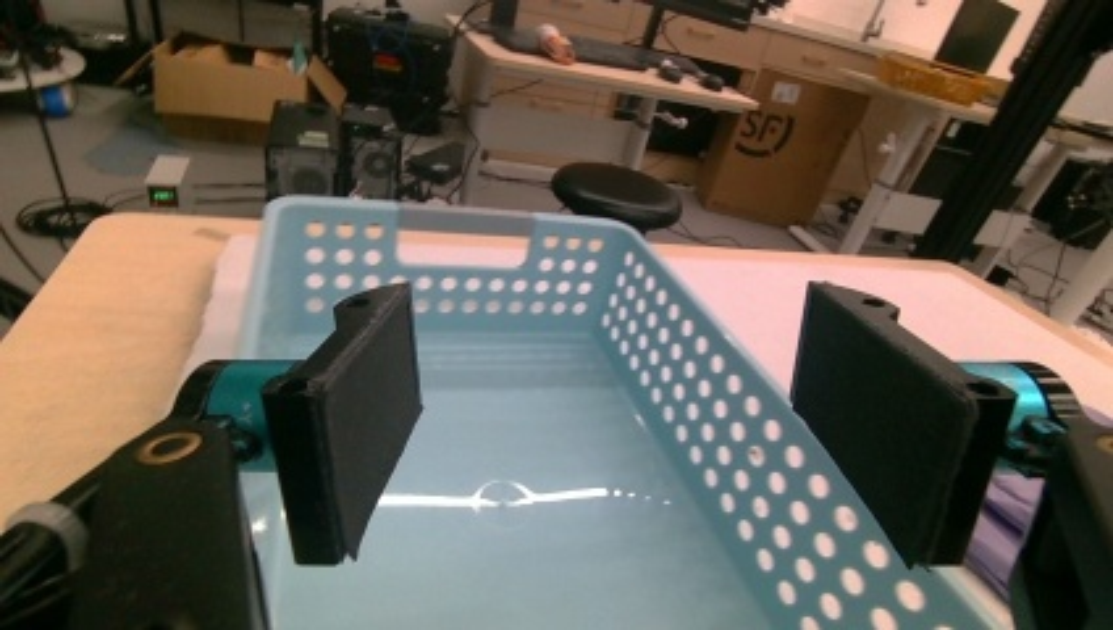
1. i wonder if the cardboard box at column 778, row 145 is wider than 1m
(yes/no)
no
2. What's the camera's distance to the cardboard box at column 778, row 145 in metres? Just the number.
2.60
